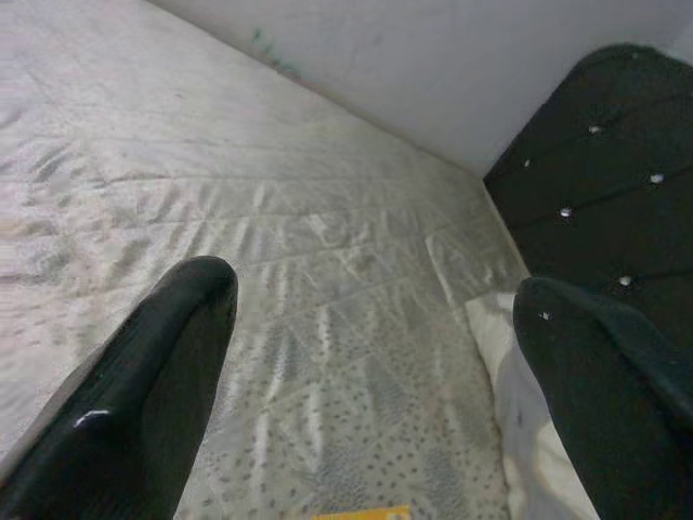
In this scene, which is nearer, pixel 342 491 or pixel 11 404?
pixel 11 404

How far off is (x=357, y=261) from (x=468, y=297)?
0.882 ft

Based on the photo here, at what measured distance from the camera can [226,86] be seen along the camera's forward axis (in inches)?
40.63

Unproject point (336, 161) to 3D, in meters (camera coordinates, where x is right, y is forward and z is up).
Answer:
(-0.042, 1.042, 0.233)

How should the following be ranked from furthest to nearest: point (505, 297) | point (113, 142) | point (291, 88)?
point (291, 88) → point (505, 297) → point (113, 142)

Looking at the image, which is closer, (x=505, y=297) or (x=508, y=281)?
(x=505, y=297)

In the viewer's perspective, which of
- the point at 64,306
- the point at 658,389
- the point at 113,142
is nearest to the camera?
the point at 658,389

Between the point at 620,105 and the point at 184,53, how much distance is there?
1.076 meters

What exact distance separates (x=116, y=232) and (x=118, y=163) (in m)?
0.153

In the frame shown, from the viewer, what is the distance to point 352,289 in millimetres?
723

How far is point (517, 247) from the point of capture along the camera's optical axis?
122.8 centimetres

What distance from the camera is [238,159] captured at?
827 mm

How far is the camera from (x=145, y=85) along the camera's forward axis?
2.795 ft

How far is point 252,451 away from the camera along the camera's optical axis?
1.463 ft

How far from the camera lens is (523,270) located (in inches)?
45.45

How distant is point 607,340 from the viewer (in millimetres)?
71

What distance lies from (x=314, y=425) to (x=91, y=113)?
603 millimetres

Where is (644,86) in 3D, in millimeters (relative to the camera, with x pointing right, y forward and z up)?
(703, 1067, 422)

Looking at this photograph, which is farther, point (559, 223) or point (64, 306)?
point (559, 223)

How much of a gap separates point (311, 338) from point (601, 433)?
54.0cm

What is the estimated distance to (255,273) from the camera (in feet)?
2.069

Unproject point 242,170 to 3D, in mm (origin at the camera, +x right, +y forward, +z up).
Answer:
(-206, 806, 165)
